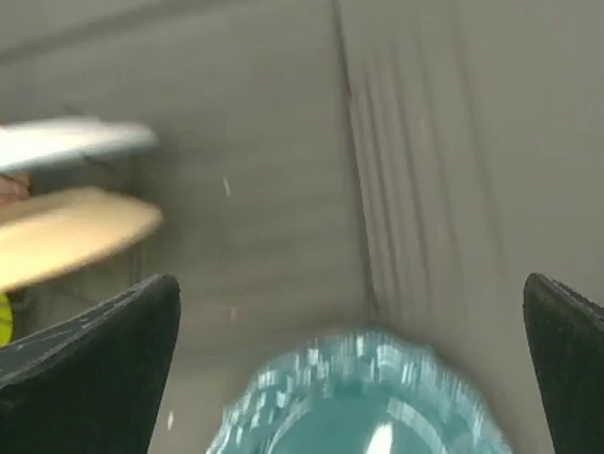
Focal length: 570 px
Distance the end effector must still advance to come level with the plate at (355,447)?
About 40 mm.
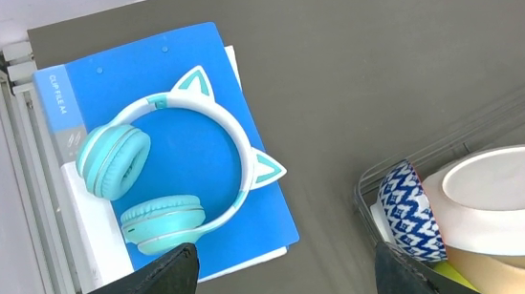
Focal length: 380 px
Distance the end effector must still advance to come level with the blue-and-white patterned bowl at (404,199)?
About 160 mm.
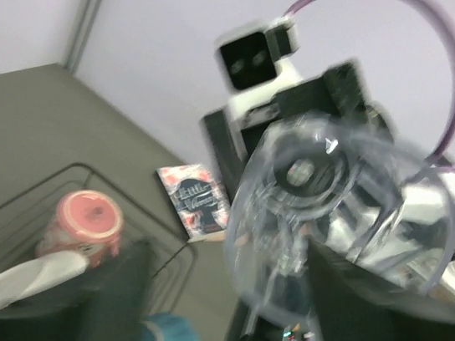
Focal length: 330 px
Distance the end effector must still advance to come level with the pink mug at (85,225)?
About 166 mm.
